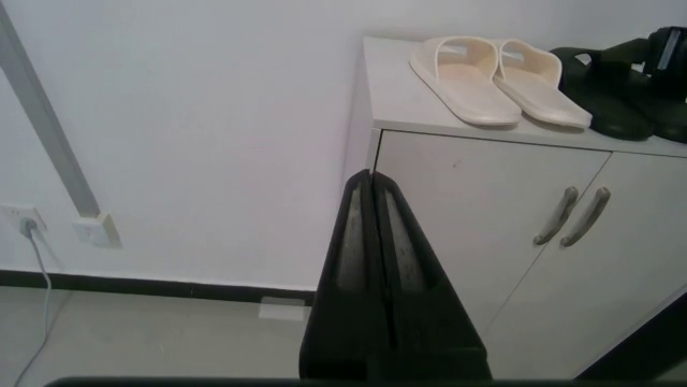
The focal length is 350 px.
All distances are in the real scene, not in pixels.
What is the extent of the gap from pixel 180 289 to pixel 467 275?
83.5 centimetres

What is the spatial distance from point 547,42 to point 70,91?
89.4cm

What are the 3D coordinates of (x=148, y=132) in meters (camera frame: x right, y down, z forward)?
(-0.388, -0.135, 0.704)

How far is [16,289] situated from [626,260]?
146.6cm

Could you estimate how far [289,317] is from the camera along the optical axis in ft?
3.424

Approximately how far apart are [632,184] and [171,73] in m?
0.737

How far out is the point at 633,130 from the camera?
383mm

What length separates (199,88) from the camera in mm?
649

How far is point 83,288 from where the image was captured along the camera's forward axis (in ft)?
3.318

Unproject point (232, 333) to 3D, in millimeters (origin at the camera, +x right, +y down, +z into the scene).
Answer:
(-306, 388, 992)

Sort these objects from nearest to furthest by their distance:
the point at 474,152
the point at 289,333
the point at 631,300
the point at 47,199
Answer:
the point at 474,152, the point at 631,300, the point at 47,199, the point at 289,333

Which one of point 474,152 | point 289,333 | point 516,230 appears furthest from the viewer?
point 289,333

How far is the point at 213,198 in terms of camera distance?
2.667ft

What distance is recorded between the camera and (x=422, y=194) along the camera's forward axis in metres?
0.421

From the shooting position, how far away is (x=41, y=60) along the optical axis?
614mm

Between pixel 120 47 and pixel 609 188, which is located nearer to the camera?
pixel 609 188

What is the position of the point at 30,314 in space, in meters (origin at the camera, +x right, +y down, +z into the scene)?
(-0.858, 0.322, 0.954)

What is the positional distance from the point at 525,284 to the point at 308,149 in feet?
1.552

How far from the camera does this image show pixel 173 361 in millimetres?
923

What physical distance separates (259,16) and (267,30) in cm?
2.5

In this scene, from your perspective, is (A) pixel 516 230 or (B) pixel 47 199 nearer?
(A) pixel 516 230

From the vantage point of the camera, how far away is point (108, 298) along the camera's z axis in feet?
3.320

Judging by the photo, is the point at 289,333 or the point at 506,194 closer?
the point at 506,194
